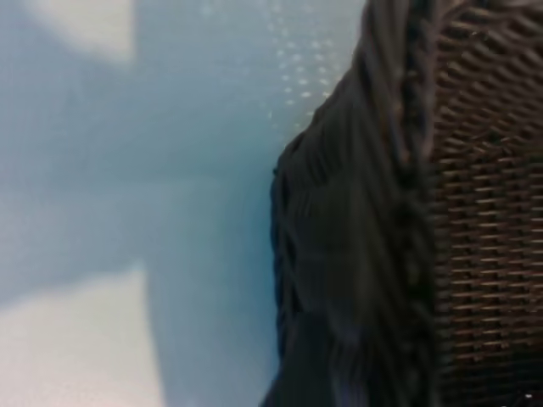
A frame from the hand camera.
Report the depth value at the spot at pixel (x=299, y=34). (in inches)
7.4 inches

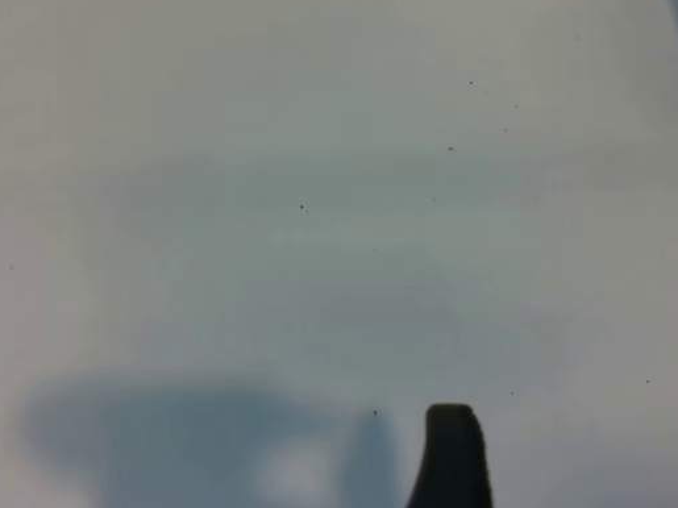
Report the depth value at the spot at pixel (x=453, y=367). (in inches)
12.0 inches

